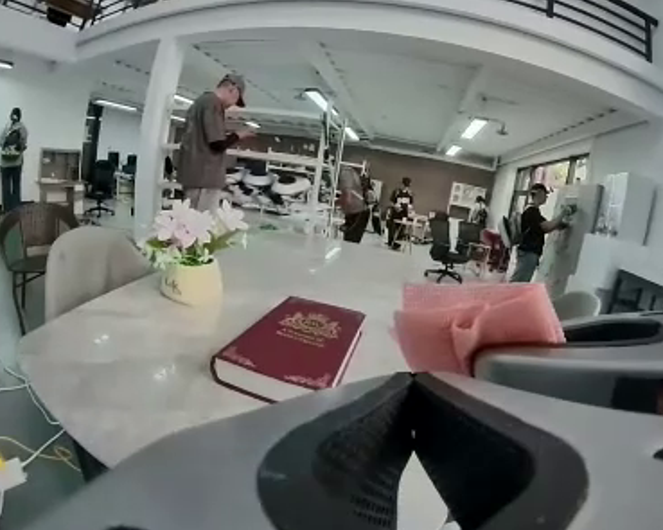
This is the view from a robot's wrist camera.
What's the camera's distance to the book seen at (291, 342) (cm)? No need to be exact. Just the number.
40

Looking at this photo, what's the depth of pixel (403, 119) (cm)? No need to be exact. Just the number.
409

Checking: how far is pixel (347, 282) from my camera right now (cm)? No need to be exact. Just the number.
78

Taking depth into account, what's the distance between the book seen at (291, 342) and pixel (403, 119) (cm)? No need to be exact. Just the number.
467

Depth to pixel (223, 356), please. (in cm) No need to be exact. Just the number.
35

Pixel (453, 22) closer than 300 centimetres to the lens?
yes

